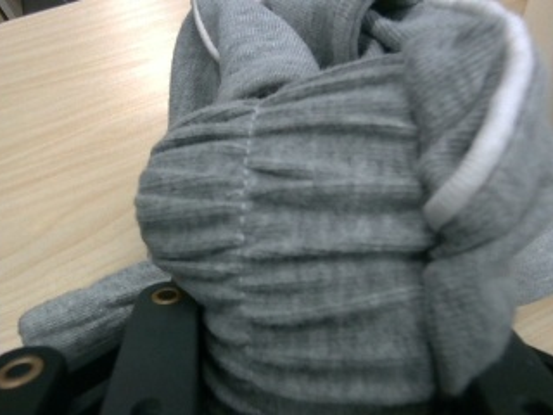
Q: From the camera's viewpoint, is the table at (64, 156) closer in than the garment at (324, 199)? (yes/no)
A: no
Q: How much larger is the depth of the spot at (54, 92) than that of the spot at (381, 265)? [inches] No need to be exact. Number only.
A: 8
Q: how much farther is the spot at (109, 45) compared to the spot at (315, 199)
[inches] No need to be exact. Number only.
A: 9
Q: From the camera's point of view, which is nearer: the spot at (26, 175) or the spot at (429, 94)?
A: spot at (429, 94)
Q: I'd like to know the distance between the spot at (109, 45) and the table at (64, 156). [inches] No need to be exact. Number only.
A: 5
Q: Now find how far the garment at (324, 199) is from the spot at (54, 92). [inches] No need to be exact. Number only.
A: 11
